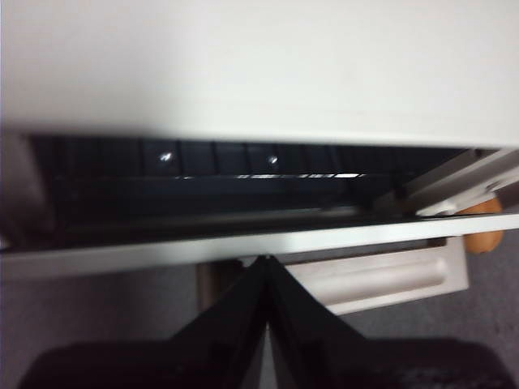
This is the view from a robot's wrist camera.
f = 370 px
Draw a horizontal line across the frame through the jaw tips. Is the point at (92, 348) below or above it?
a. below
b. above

a

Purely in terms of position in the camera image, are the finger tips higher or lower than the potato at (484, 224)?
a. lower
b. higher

a

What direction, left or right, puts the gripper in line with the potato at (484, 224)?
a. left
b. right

b

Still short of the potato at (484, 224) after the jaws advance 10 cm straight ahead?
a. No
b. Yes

a

